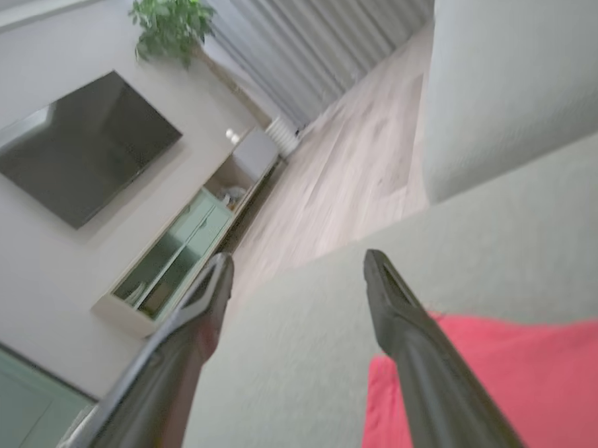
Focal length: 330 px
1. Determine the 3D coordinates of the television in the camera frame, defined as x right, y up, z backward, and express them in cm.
(-146.0, 55.7, -210.8)
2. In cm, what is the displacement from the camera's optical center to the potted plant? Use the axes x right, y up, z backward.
(-105.6, 191.2, -275.4)
